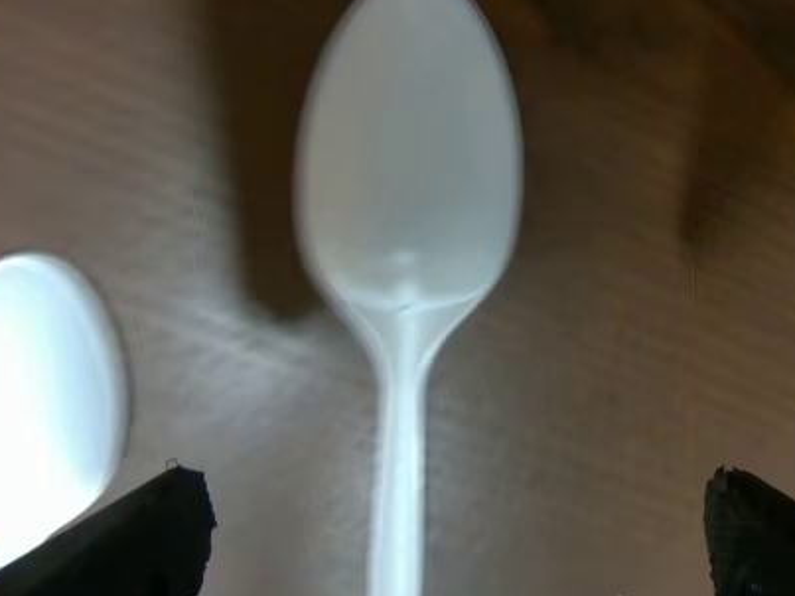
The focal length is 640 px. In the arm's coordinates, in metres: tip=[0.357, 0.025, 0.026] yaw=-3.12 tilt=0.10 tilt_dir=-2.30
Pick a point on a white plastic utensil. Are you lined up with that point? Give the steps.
White plastic utensil: at (18, 387)
Going straight down, the gripper lands at: (433, 378)
Offset right in the image ≈ -0.081 m
Offset up in the image ≈ 0.000 m
Image right, in the arm's axes = (cos(yaw), sin(yaw)) = (cos(-3.12), sin(-3.12)) = (-1.000, -0.022)
Image up, in the arm's axes = (-sin(yaw), cos(yaw)) = (0.022, -1.000)
Move = offset right × image right + offset up × image up = -0.081 × (-1.000, -0.022) + 0.000 × (0.022, -1.000) = (0.081, 0.002) m
New position = tip + move = (0.357, 0.025) + (0.081, 0.002) = (0.438, 0.027) m
Distance to move = √(0.081² + 0.002²) = 0.081 m
Lined up (within 0.02 m)? 0.081 ≥ 0.02, so no
